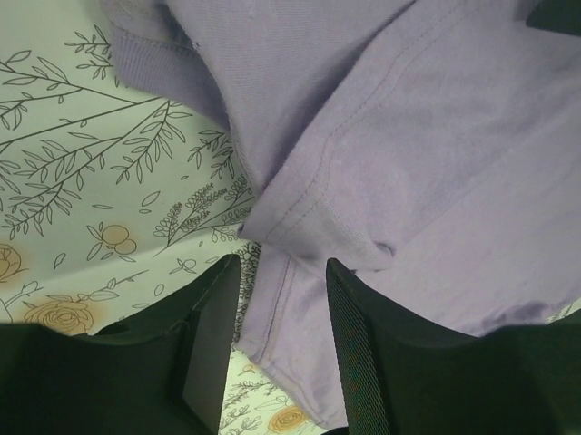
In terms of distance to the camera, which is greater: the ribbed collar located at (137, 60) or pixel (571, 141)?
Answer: Pixel (571, 141)
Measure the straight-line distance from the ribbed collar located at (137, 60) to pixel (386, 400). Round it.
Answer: 12 centimeters
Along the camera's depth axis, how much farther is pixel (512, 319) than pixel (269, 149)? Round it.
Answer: 21 centimeters
